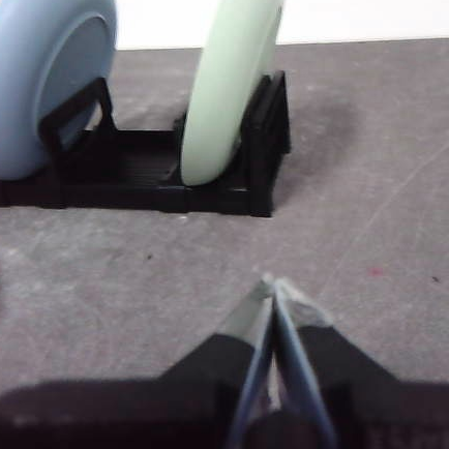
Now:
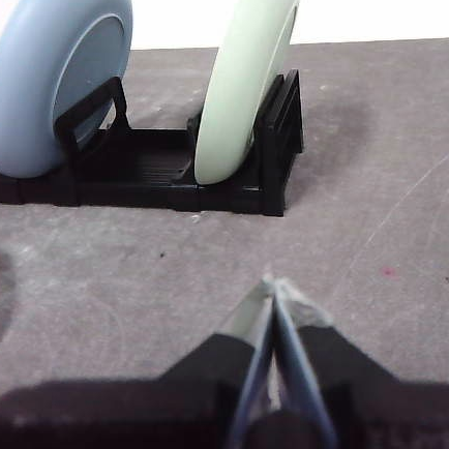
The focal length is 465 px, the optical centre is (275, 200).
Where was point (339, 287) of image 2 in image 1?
[327, 287]
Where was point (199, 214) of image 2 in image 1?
[186, 215]
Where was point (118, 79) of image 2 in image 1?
[103, 79]
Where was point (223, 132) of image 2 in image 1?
[210, 133]
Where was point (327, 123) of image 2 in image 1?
[314, 124]
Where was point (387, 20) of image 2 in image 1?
[373, 20]
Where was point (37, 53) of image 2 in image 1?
[21, 53]
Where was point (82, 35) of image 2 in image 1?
[66, 36]
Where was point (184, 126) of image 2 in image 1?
[171, 127]
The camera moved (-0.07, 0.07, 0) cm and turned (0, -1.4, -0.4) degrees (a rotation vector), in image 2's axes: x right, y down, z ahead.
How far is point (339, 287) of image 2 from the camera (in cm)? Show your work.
Same point in image 1: (327, 287)
Lens distortion: small
Without the rotation = (327, 287) rotated by (0, 1.4, 0.4) degrees = (338, 288)
Shift in x = 338 − 339 = -1 px, too small to triangulate
Estimated depth ≈ 29.7 cm
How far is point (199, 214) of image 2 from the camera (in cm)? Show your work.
Same point in image 1: (186, 215)
Lens distortion: small
Without the rotation = (186, 215) rotated by (0, 1.4, 0.4) degrees = (198, 214)
Shift in x = 198 − 199 = -1 px, too small to triangulate
Estimated depth ≈ 38.0 cm
